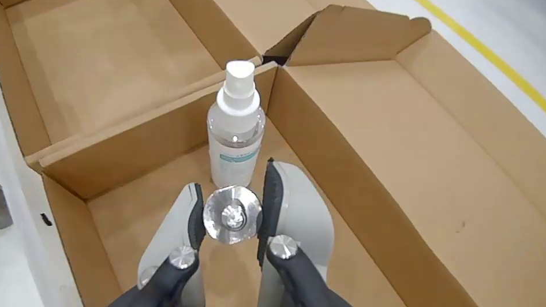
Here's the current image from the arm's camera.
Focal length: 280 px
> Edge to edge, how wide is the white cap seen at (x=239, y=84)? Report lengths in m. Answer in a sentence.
The white cap seen at (x=239, y=84) is roughly 0.021 m across.
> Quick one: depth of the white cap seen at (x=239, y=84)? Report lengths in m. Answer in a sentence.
The range from the camera to the white cap seen at (x=239, y=84) is 0.148 m.
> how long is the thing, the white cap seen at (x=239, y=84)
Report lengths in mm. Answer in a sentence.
The longest visible dimension of the white cap seen at (x=239, y=84) is 33 mm.
